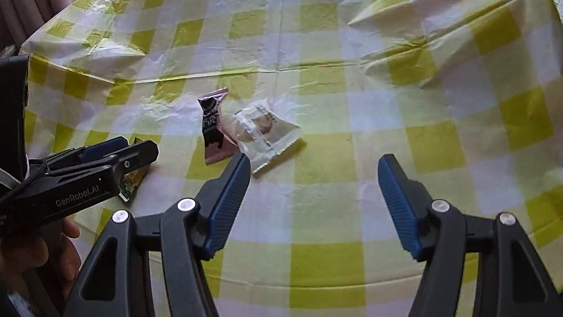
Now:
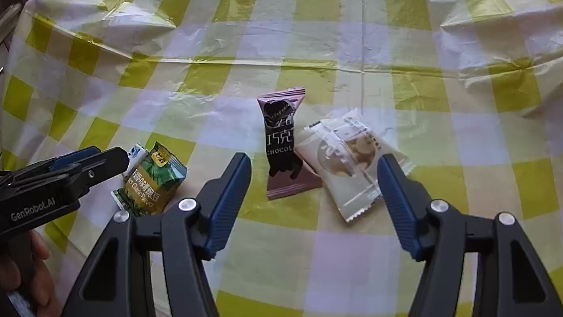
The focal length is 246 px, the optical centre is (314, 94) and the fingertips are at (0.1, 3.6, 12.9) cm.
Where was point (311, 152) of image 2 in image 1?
[232, 130]
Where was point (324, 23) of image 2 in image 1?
[251, 37]
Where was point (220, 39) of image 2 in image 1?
[177, 61]
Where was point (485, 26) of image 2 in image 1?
[384, 17]
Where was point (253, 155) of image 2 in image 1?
[197, 137]
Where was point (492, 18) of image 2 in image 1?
[389, 8]
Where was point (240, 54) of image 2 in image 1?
[191, 70]
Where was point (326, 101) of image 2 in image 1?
[248, 96]
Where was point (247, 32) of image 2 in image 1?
[196, 53]
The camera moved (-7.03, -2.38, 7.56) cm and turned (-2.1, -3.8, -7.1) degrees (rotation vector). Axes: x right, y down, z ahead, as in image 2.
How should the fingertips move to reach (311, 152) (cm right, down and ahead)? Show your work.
Match in image 1: (232, 130)
Lens distortion: too large to triangulate
Depth ~ 17.3 cm
Right of the camera = (x - centre x) * depth / focal length = (311 - 314) * 17.3 / 246 = -0.2 cm
Down from the camera = (y - centre y) * depth / focal length = (152 - 94) * 17.3 / 246 = 4.1 cm
From the fingertips = (right, down, depth) - fingertips = (-0.2, 4.1, 17.3) - (0.1, 3.6, 12.9) = (-0.3, 0.5, 4.4) cm
Between the fingers? no
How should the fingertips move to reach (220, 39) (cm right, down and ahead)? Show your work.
Match in image 1: (177, 61)
Lens distortion: too large to triangulate
Depth ~ 27.9 cm
Right of the camera ~ -11.4 cm
Down from the camera ~ -6.6 cm
From the fingertips = (right, down, depth) - fingertips = (-11.4, -6.6, 27.9) - (0.1, 3.6, 12.9) = (-11.5, -10.2, 15.0) cm
Between the fingers? no
